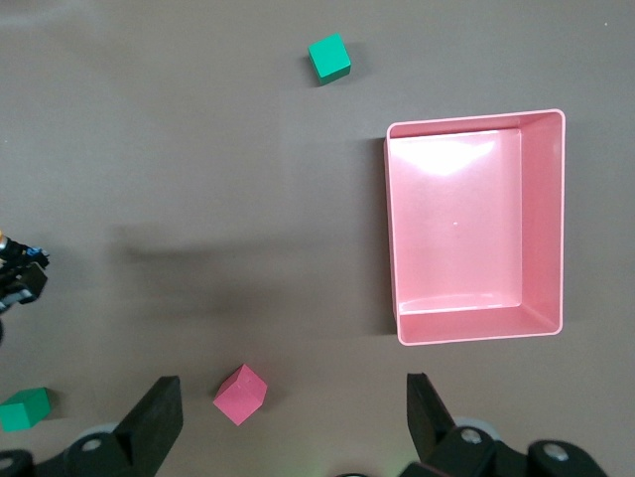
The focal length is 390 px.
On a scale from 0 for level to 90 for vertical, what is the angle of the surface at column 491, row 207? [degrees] 0
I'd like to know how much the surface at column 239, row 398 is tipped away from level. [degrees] 1
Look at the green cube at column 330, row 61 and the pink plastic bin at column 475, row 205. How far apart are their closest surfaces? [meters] 0.104
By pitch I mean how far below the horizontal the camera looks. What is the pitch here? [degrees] 81
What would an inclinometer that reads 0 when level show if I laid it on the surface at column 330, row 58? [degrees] 1
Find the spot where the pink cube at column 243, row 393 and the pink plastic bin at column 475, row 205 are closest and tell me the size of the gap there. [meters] 0.246
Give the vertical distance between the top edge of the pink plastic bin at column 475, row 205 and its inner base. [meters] 0.090
